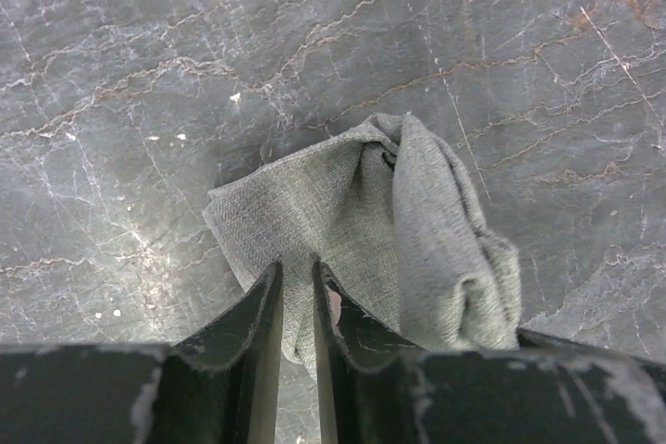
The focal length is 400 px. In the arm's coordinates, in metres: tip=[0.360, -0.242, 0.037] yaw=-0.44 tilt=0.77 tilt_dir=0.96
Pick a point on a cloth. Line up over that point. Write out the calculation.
Cloth: at (365, 201)
Where the gripper would land: (293, 267)
Error right in the picture ≈ 0.028 m
Error up in the picture ≈ 0.027 m
Picture right, in the arm's axes = (cos(yaw), sin(yaw)) = (cos(-0.44), sin(-0.44)) = (0.905, -0.426)
Picture up, in the arm's axes = (-sin(yaw), cos(yaw)) = (0.426, 0.905)
Move = error right · picture right + error up · picture up = 0.028 · (0.905, -0.426) + 0.027 · (0.426, 0.905) = (0.037, 0.013) m
New position = tip + move = (0.360, -0.242) + (0.037, 0.013) = (0.397, -0.229) m
Length of the move = √(0.037² + 0.013²) = 0.039 m
Lined up before moving (within 0.02 m)? 0.039 ≥ 0.02, so no
